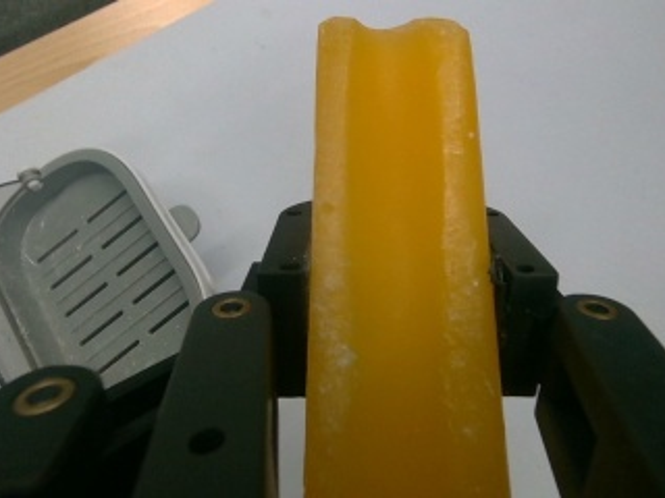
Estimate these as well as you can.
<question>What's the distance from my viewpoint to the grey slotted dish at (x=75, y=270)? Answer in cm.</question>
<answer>Roughly 22.0 centimetres.</answer>
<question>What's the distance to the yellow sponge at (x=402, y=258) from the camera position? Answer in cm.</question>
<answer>8.0 centimetres, roughly.</answer>
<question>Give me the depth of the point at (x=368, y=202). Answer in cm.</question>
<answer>Estimated at 8.4 centimetres.</answer>
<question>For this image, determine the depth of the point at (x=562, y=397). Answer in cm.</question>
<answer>7.2 centimetres or so.</answer>
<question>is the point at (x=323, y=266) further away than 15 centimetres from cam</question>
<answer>no</answer>
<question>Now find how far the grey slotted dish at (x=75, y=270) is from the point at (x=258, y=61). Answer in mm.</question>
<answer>About 171 millimetres, straight-line.</answer>
